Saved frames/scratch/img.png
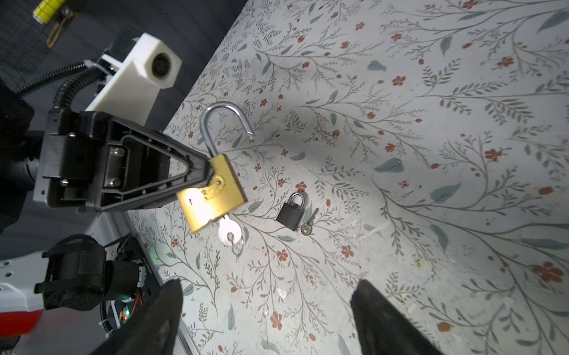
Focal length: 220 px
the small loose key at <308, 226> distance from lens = 0.309 m
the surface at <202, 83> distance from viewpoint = 0.571 m
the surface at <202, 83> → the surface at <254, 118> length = 0.253 m
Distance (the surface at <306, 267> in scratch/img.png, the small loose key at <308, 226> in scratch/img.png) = 0.050 m
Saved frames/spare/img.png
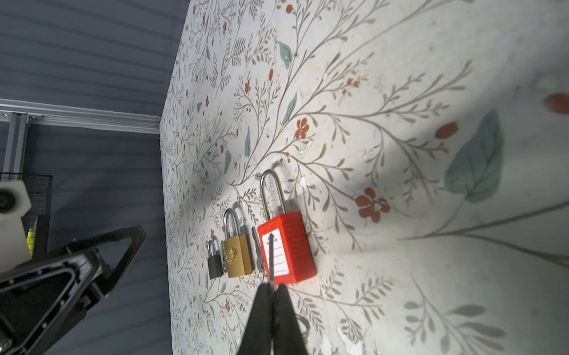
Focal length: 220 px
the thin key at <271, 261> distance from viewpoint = 0.127 m
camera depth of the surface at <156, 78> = 0.651 m
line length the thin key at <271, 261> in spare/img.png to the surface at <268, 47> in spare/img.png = 0.179 m
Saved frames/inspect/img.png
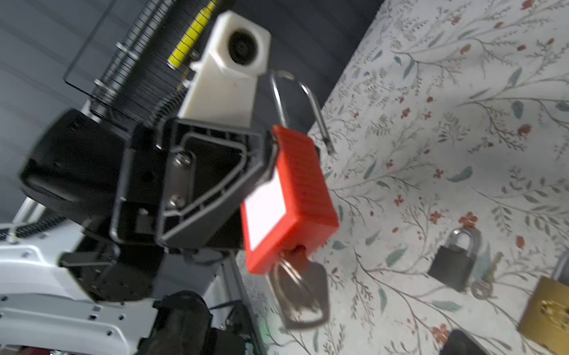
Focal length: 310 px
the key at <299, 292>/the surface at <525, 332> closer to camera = The key at <299, 292>
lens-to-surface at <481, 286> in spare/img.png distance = 0.092 m
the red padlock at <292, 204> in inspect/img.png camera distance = 0.106 m
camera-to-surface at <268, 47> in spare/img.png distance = 0.207 m
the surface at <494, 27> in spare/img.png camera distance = 0.085 m
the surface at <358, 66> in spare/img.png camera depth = 0.131 m
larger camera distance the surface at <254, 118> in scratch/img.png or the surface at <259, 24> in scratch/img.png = The surface at <259, 24> in scratch/img.png
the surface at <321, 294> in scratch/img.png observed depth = 0.274 m
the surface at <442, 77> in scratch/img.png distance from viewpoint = 0.297 m
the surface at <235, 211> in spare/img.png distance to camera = 0.257 m
